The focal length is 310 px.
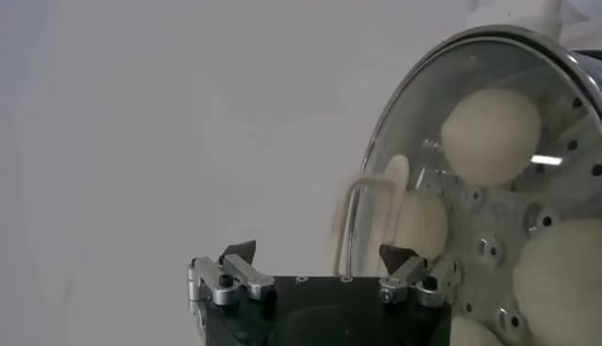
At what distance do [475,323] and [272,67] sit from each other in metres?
0.428

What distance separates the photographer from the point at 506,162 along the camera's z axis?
0.248 meters

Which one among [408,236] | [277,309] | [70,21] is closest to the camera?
[277,309]

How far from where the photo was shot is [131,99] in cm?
49.0

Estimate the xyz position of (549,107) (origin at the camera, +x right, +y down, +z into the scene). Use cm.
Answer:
(18.3, -5.0, 22.7)

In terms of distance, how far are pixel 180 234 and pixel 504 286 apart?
18.58 inches

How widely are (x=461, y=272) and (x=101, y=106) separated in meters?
0.548

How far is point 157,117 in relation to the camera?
0.496 metres

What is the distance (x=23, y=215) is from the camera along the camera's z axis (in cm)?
50.4

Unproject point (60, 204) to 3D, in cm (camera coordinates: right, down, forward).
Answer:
(-40.0, 5.0, 50.6)

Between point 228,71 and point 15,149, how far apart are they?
360mm

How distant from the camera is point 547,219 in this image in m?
0.220

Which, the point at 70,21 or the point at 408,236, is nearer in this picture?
the point at 408,236

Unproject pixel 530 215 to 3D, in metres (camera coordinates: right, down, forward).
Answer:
(0.171, 0.031, 0.229)

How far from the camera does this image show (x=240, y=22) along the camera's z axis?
474 millimetres

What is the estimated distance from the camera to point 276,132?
51.9 centimetres

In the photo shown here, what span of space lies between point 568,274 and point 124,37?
0.593m

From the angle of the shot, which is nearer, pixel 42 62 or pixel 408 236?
pixel 408 236

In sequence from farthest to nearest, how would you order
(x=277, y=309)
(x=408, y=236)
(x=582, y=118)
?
1. (x=408, y=236)
2. (x=582, y=118)
3. (x=277, y=309)

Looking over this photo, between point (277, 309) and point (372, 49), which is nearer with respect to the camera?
point (277, 309)

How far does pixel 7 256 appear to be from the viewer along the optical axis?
20.12 inches

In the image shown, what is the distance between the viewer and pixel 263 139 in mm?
519

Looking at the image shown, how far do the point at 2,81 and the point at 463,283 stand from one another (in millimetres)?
675
